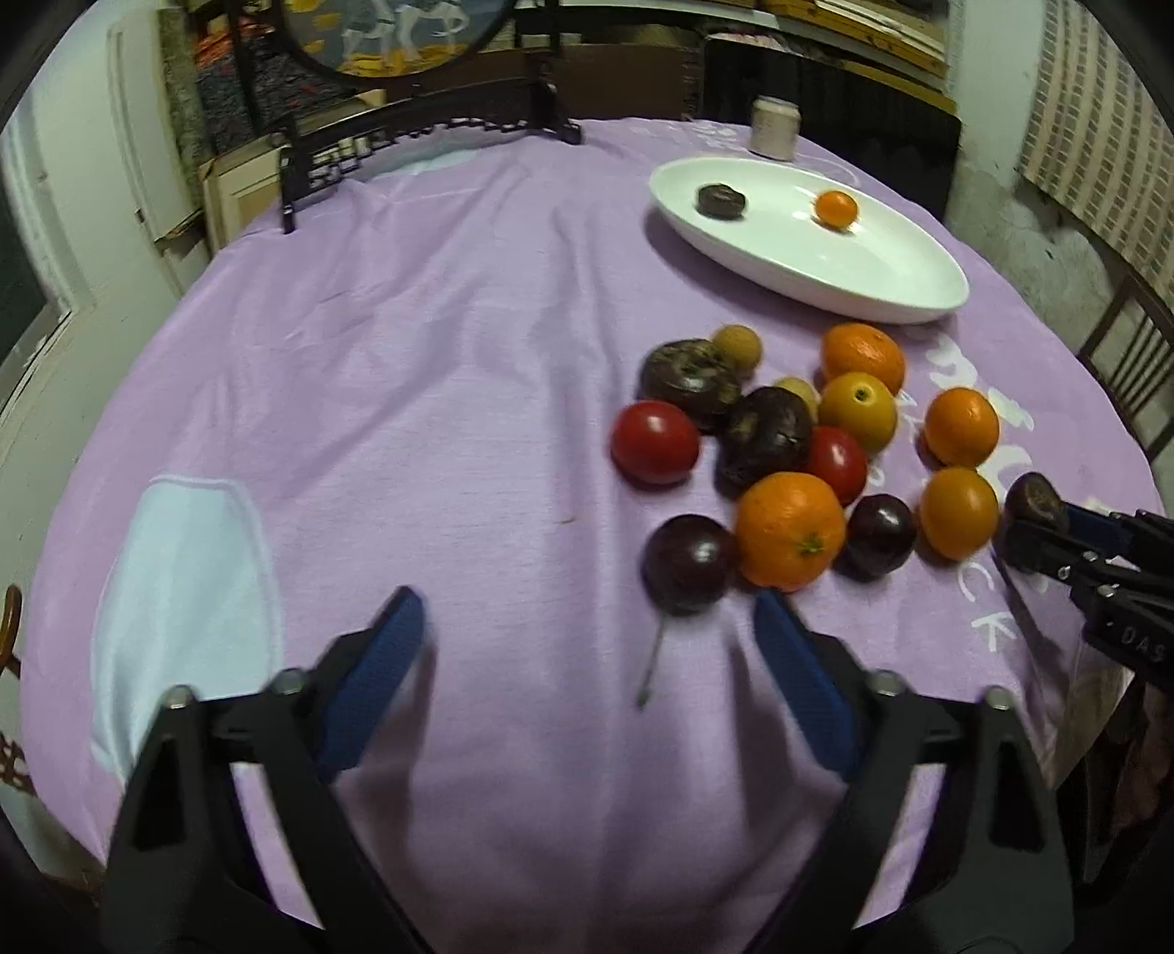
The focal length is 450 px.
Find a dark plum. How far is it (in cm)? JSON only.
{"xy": [690, 561], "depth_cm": 12.3}
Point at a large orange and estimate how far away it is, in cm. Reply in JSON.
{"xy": [789, 529], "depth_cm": 12.2}
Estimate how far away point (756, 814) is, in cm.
9.1
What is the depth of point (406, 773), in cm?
10.0
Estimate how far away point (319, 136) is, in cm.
35.3
